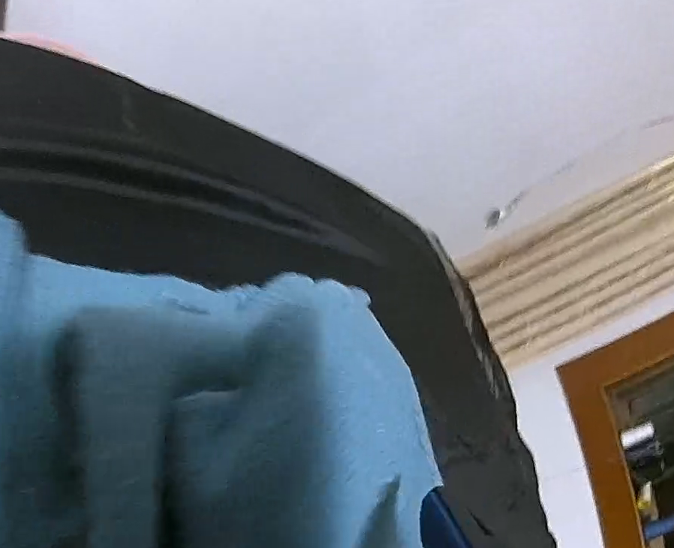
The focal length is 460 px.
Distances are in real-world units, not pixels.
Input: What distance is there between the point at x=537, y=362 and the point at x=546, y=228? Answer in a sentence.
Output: It comes to 0.41 metres.
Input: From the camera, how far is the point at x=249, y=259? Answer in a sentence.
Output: The camera is 0.29 metres from the point at x=249, y=259.
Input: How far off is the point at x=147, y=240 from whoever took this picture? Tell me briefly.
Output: Estimated at 0.22 metres.
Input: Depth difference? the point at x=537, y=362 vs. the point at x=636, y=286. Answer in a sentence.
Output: Depth difference is 0.20 metres.
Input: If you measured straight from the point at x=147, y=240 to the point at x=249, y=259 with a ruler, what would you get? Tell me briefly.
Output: Roughly 0.08 metres in a straight line.
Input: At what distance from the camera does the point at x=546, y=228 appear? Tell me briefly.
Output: 1.31 metres.
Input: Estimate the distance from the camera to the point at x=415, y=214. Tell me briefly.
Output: Estimated at 1.26 metres.
